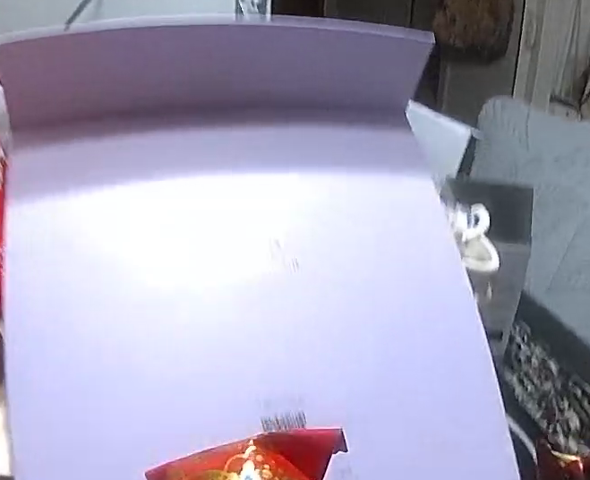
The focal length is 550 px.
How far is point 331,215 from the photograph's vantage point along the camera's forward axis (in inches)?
10.70

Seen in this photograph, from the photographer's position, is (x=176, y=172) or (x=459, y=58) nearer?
(x=176, y=172)

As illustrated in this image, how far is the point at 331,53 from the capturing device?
0.937 ft

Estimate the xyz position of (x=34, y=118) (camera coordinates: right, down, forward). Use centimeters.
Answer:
(-13.1, -7.0, 26.0)

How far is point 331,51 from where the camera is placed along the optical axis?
28.5 cm

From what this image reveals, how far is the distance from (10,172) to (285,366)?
164mm

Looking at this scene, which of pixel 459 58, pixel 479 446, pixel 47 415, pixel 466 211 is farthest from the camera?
pixel 459 58

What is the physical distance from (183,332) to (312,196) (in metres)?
0.096

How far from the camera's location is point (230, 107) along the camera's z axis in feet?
0.969

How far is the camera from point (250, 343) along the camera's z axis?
22.8 centimetres

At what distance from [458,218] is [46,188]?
0.741 ft

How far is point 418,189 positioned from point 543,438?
8.20 inches

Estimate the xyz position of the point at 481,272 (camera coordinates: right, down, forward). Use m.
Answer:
(0.104, 0.014, 0.298)

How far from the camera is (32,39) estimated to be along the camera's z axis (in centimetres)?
22.9

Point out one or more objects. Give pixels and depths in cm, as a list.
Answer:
- box lid (240, 296): 23.8 cm

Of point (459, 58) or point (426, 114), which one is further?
point (459, 58)

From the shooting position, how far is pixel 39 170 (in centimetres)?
25.0

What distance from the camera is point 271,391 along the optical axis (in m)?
0.219
